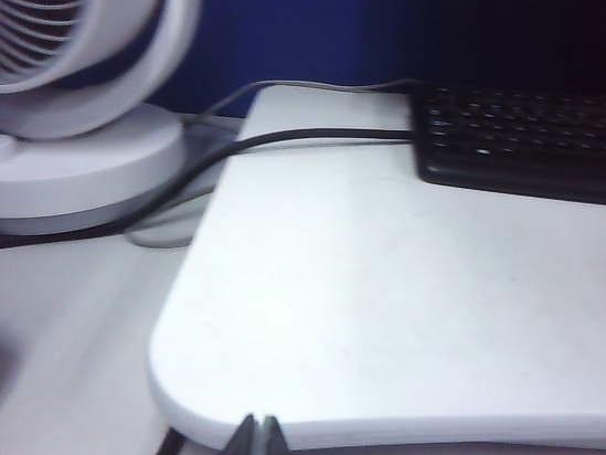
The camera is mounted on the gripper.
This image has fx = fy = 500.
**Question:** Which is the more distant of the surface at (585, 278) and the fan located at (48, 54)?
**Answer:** the fan located at (48, 54)

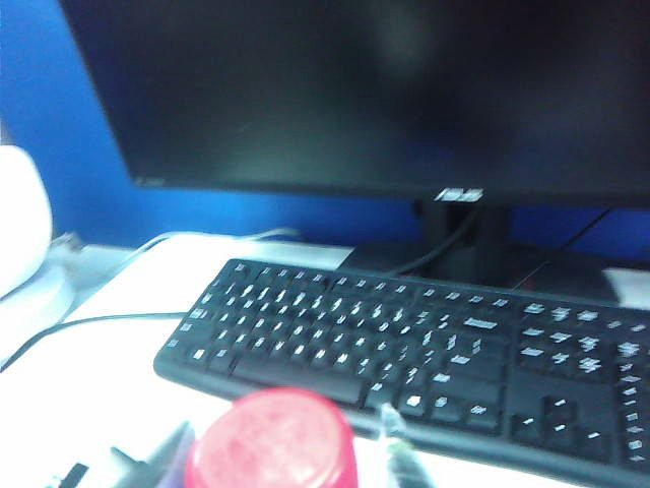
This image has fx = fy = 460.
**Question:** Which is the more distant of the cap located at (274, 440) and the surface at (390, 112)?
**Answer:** the surface at (390, 112)

